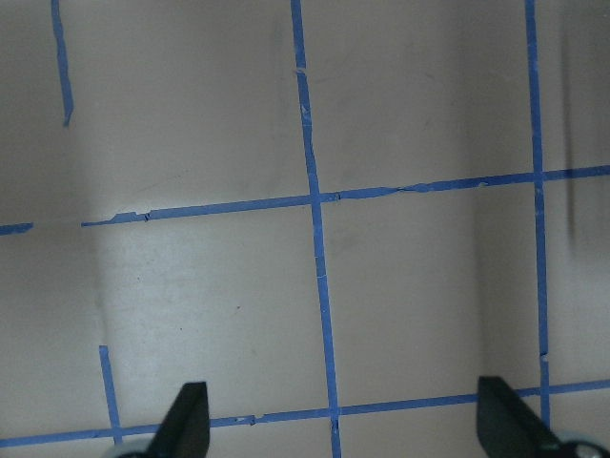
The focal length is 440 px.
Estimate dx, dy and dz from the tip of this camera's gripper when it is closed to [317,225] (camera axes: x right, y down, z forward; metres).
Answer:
(-0.003, -0.061, 0.311)

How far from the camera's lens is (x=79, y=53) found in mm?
449

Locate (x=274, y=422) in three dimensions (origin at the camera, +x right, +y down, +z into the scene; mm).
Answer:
(-41, 220, 495)

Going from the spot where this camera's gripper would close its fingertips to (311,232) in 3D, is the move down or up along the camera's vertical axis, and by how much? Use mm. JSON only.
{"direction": "up", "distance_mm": 53}

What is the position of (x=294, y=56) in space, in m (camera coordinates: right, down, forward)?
(-0.017, -0.173, 0.450)

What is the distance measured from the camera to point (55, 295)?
0.477 meters

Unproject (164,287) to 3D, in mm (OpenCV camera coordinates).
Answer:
(-158, 67, 477)

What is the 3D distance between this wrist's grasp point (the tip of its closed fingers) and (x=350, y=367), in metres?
0.344

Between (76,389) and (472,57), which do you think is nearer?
(472,57)

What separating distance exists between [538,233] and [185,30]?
1.398 feet

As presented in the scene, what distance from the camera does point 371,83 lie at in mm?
454

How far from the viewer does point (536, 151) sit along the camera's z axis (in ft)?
1.519

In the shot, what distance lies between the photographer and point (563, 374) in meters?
0.491

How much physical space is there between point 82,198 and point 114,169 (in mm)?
47

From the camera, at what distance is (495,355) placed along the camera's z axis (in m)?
0.488

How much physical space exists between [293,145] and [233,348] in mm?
231

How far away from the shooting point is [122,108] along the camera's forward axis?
0.455 m

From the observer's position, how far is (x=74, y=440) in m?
0.496

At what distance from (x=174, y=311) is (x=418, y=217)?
0.928 ft

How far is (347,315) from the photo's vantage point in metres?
0.482

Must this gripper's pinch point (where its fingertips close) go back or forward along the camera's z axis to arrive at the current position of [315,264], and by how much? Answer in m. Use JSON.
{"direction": "forward", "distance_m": 0.316}

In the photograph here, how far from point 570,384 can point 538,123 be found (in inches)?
11.48

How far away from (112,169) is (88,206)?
0.158 ft
